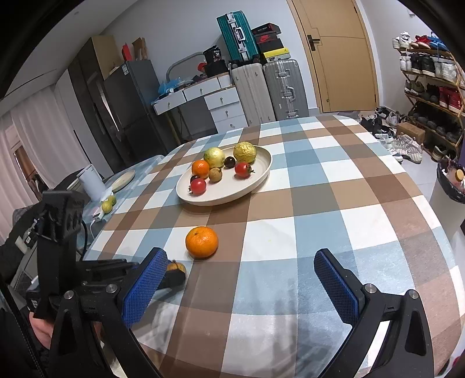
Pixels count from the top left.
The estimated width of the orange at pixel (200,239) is 0.042 m.
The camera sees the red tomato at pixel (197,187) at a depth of 0.327 m.
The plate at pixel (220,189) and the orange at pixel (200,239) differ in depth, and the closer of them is the orange.
